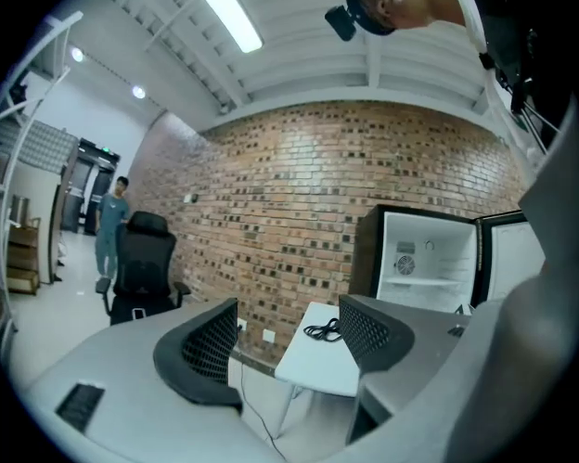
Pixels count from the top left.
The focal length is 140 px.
how far away is pixel (x=201, y=222) from the camera in this shot
[a] 93.3 inches [b] 177.4 inches [c] 25.8 inches [d] 49.1 inches
d
depth from camera for pixel (x=218, y=235)
[a] 45.4 inches [b] 157.9 inches [c] 84.7 inches [d] 294.4 inches
a
distance camera pixel (x=209, y=275)
[a] 44.7 inches [b] 63.4 inches [c] 31.5 inches [d] 89.9 inches
a
From the camera, how far is pixel (x=405, y=148)?
[a] 30.8 inches [b] 20.4 inches [c] 13.5 inches
a
depth of pixel (x=377, y=237)
[a] 14.1 inches [b] 6.8 inches [c] 29.1 inches
a
which is nearer, pixel (x=267, y=327) or pixel (x=244, y=122)
[a] pixel (x=244, y=122) [b] pixel (x=267, y=327)
b
Please determine how far apart pixel (x=377, y=237) and pixel (x=209, y=275) are.
[a] 106.5 inches [b] 51.0 inches [c] 11.7 inches [d] 24.4 inches
b
